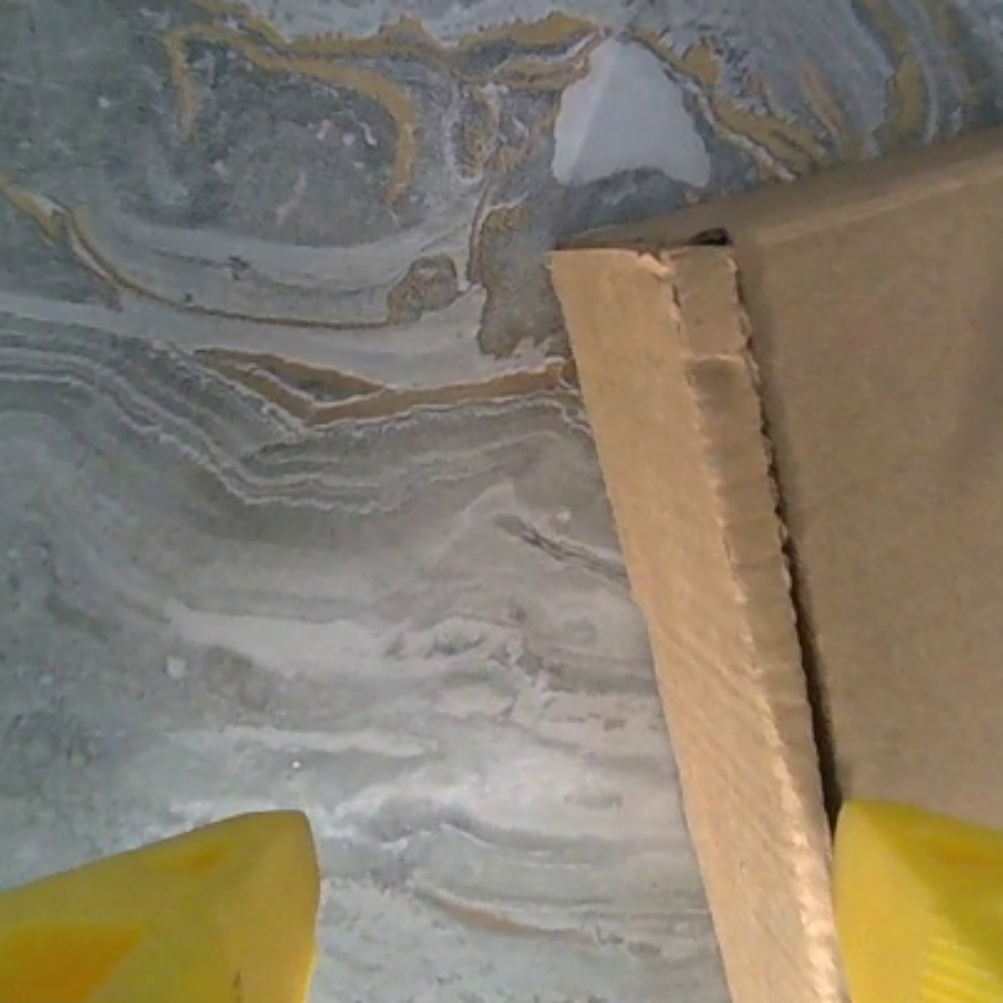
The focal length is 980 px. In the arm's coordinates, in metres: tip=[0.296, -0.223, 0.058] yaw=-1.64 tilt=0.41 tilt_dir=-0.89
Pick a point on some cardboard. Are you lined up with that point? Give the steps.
Cardboard: pixel (917, 333)
Going straight down, the gripper lands at: (473, 698)
Error right in the image ~ 0.036 m
Error up in the image ~ 0.050 m
Image right, in the arm's axes = (cos(yaw), sin(yaw)) = (cos(-1.64), sin(-1.64)) = (-0.069, -0.998)
Image up, in the arm's axes = (-sin(yaw), cos(yaw)) = (0.998, -0.069)
Move = error right * image right + error up * image up = 0.036 * (-0.069, -0.998) + 0.050 * (0.998, -0.069) = (0.047, -0.039) m
New position = tip + move = (0.296, -0.223) + (0.047, -0.039) = (0.343, -0.262) m
Distance to move = sqrt(0.047**2 + (-0.039)**2) = 0.061 m
Lined up (within 0.02 m)? 0.061 >= 0.02, so no
